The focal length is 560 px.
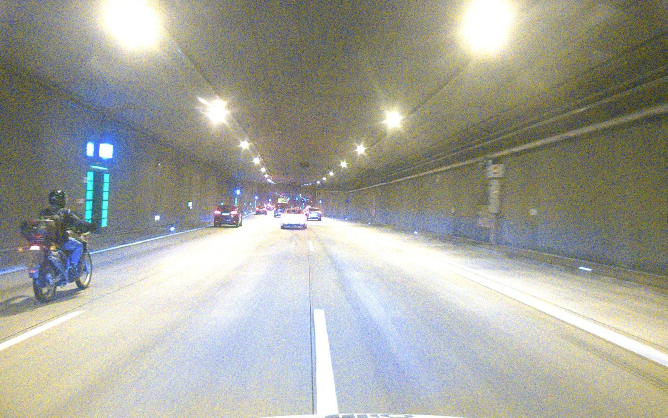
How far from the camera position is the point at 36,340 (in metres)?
6.48

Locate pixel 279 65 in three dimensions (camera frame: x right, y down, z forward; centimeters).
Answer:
(-160, -353, 1488)

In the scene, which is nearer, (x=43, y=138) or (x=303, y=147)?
(x=43, y=138)

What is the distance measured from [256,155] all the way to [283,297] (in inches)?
1322

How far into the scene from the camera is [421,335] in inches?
263

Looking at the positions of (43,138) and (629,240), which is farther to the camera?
(43,138)

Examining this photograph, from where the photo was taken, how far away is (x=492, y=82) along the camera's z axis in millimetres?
15620

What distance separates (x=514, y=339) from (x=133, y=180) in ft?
79.8

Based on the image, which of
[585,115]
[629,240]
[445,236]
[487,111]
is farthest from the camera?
[445,236]

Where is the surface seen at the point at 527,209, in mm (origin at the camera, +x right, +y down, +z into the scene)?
(6596, 140, 19699)

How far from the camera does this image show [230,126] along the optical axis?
1055 inches

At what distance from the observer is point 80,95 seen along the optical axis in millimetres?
19246

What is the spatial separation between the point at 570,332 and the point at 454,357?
81.1 inches

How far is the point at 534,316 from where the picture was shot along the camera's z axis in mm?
7971

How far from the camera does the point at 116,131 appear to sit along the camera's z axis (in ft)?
81.1

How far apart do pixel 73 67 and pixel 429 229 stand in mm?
22986

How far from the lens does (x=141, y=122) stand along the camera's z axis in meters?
26.1

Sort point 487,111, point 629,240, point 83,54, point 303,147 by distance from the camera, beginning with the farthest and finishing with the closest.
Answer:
1. point 303,147
2. point 487,111
3. point 83,54
4. point 629,240

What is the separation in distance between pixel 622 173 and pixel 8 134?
16.3 meters

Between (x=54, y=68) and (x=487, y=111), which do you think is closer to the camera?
(x=54, y=68)

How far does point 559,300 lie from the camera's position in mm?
9352

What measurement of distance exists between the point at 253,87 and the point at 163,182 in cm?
1775

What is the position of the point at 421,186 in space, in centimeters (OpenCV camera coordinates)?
(538, -117, 3697)
